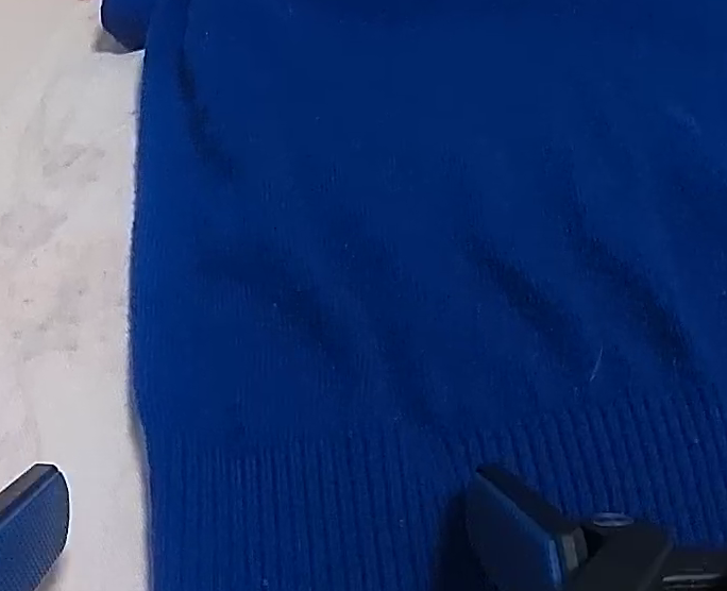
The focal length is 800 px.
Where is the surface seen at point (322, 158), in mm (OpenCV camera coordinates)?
(-11, -38, 218)

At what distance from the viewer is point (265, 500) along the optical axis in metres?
0.155

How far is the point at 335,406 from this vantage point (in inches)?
6.65

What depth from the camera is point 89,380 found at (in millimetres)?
181

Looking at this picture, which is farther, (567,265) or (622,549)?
(567,265)

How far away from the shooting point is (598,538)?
0.102 metres

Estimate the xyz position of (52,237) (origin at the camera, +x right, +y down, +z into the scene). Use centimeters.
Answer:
(-8.8, -1.6, 21.2)

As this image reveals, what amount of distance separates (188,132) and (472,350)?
107mm

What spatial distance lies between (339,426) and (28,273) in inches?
3.95

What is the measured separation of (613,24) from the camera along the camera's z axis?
261 millimetres

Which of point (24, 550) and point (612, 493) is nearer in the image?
point (24, 550)

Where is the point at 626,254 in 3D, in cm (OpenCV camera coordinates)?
(6.8, -1.0, 19.7)

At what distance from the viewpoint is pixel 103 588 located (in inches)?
5.76

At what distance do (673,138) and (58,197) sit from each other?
0.613 feet

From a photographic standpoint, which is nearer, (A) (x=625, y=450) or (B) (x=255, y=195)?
(A) (x=625, y=450)

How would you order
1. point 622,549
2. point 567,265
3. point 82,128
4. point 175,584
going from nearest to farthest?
point 622,549 < point 175,584 < point 567,265 < point 82,128

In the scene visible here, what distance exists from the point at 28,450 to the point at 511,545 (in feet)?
0.369

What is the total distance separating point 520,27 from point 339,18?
0.062 meters

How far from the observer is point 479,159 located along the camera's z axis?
218 mm

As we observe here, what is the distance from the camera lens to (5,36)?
0.288 m

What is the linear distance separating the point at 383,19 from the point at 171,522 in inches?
7.21

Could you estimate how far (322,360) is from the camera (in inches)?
6.94

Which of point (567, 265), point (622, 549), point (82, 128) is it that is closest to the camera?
point (622, 549)
